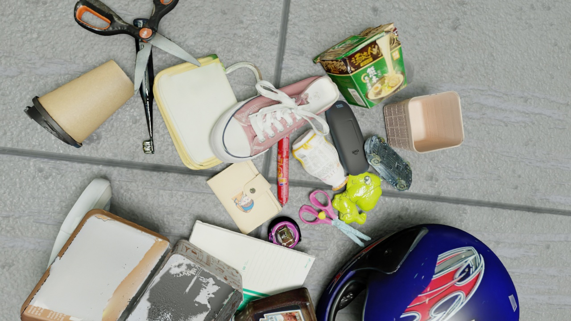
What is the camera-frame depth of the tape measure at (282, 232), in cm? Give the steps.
Edge pixels: (267, 232), (300, 232)
Physical span parallel to the image plane ≈ 5.7 cm
Apparent span = 300 − 267 = 33 px
Focal length ≈ 410 px
Distance from the camera = focal length × physical span / apparent span = 410 × 5.7 / 33 = 70.8 cm
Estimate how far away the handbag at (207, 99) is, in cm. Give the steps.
Edge pixels: (207, 55), (207, 168)
Physical span parallel to the image plane ≈ 18.5 cm
Apparent span = 168 − 55 = 113 px
Distance from the camera = focal length × physical span / apparent span = 410 × 18.5 / 113 = 67.1 cm
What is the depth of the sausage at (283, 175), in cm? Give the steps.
Edge pixels: (283, 138), (282, 206)
Physical span parallel to the image plane ≈ 11.9 cm
Apparent span = √((283 − 282)² + (206 − 138)²) = 68 px
Distance from the camera = focal length × physical span / apparent span = 410 × 11.9 / 68 = 71.8 cm
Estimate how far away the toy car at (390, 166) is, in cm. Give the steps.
Edge pixels: (365, 141), (410, 185)
Physical span parallel to the image plane ≈ 11.1 cm
Apparent span = √((410 − 365)² + (185 − 141)²) = 63 px
Distance from the camera = focal length × physical span / apparent span = 410 × 11.1 / 63 = 72.2 cm
